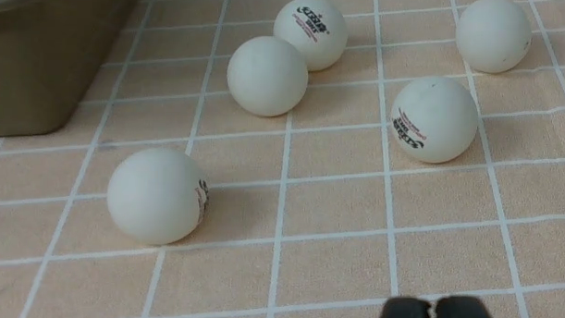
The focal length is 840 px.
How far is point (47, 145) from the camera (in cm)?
41.7
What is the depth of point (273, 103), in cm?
41.2
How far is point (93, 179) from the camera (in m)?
0.392
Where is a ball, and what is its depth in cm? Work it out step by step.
Location: (159, 194)
Edges: (122, 231), (193, 160)
Size in pixels = sqrt((193 - 122)^2 + (231 - 160)^2) = 100 px
True size ≈ 3.9 cm
Distance = focal length * true size / size in pixels = 840 * 3.9 / 100 = 32.8 cm
